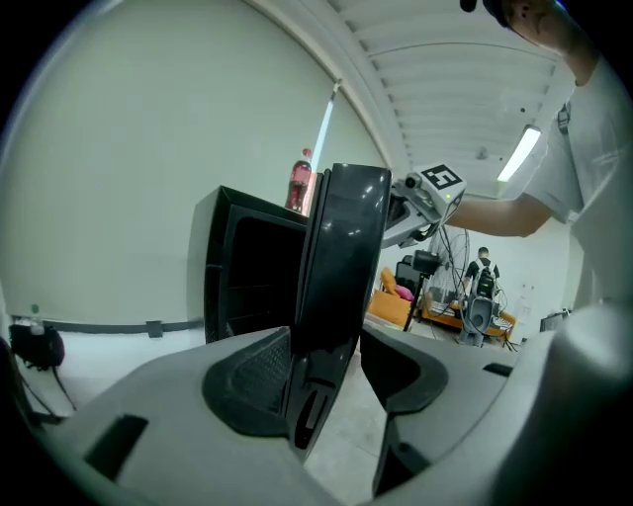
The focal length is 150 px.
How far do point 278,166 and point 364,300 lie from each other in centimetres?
96.4

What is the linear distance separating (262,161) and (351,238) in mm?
894

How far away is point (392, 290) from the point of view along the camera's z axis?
79.32 inches

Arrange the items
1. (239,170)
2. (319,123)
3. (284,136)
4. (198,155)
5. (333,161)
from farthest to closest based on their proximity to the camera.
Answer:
(333,161) → (319,123) → (284,136) → (239,170) → (198,155)

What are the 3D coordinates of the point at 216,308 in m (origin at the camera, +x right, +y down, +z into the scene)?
(-0.158, 0.084, 0.191)

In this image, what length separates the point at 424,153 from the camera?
199.2 cm

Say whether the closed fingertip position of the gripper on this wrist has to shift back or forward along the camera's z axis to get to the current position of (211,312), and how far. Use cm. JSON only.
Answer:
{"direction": "forward", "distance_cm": 7.6}

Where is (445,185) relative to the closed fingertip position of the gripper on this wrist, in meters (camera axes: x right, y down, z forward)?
(0.180, -0.157, 0.067)

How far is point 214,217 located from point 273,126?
2.970ft

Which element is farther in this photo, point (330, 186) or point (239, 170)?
point (239, 170)

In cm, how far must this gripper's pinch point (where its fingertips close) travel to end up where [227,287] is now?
17.3

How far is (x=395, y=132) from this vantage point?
1648 millimetres

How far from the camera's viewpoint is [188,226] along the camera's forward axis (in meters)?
0.537

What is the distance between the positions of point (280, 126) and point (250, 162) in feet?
1.085

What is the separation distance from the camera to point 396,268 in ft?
8.308

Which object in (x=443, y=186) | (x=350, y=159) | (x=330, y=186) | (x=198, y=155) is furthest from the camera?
(x=350, y=159)

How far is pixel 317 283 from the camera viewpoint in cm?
9.9

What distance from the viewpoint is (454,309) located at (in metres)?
2.001

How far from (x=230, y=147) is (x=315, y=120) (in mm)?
726

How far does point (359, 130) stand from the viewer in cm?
139.4

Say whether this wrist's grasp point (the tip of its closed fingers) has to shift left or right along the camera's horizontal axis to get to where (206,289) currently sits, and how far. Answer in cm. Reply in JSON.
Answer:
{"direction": "left", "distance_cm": 16.8}

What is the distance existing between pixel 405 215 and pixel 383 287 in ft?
7.382

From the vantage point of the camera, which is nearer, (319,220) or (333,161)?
(319,220)

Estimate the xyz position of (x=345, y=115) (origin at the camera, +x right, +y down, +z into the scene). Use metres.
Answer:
(0.240, -1.376, 1.161)

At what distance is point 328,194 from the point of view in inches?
3.75

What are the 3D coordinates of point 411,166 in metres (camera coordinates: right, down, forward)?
(1.818, -1.753, 2.493)
